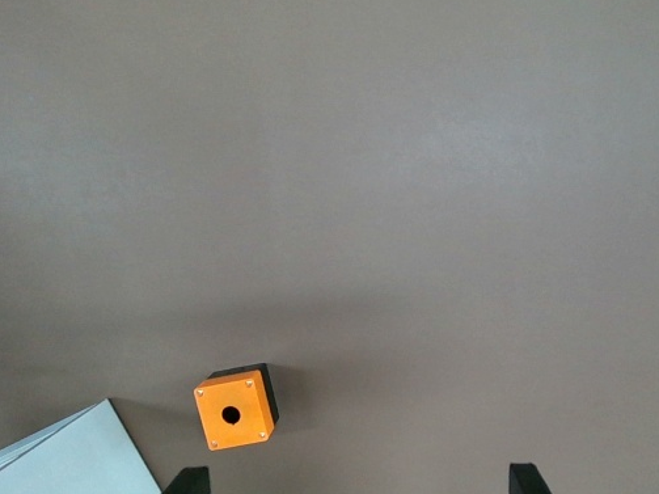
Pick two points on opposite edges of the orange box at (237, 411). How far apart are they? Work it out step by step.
Actual span ≈ 8.8 cm
Opposite edges: (227, 370), (246, 443)
Span in pixels = √((246 − 227)² + (443 − 370)²) = 75 px
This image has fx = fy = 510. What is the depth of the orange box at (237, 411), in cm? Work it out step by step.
Distance = focal length × actual span / span in pixels = 510 × 8.8 / 75 = 59.8 cm
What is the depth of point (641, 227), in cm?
61.2
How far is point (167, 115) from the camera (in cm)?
59.4
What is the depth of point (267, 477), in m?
0.665
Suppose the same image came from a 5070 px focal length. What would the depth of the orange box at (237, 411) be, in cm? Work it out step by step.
Distance = focal length × actual span / span in pixels = 5070 × 8.8 / 75 = 594.9 cm
